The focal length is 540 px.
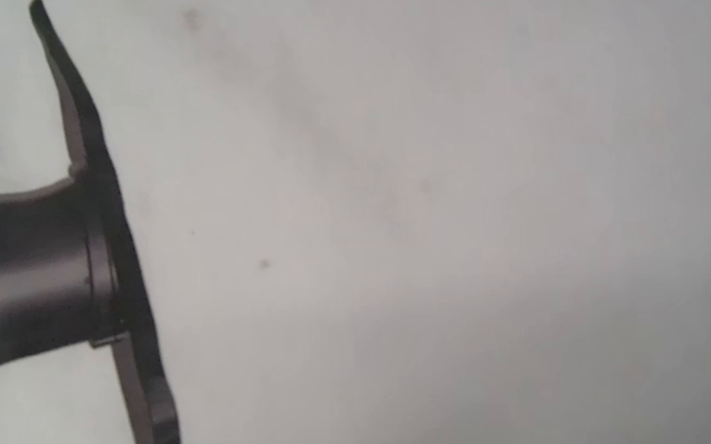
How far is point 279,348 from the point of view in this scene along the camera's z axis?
107 millimetres

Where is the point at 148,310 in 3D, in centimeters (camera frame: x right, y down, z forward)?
(-4.7, 1.9, 11.6)

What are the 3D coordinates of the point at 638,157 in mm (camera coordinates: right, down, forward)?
(48, -9, 100)

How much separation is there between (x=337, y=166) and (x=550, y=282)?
0.150 ft

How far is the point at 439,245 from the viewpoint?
0.105 m

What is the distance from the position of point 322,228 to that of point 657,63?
2.54 inches

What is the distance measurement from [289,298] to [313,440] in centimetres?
2.7

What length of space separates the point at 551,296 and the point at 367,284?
0.108ft

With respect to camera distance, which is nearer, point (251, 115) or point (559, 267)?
point (559, 267)

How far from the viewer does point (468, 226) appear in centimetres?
10.4

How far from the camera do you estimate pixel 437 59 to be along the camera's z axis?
0.113 m

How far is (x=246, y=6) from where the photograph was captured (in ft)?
0.419

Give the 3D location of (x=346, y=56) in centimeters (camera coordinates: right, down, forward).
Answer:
(-0.3, -3.1, 11.8)

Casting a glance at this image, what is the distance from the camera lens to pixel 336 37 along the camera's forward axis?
120 mm

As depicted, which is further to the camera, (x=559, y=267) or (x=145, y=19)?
(x=145, y=19)

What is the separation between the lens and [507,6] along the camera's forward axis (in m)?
0.113

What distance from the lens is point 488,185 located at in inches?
4.14

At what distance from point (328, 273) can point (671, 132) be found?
0.209 feet

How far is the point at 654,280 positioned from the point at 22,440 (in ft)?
0.449

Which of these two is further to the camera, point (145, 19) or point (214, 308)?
point (145, 19)

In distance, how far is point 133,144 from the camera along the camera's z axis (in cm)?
12.7
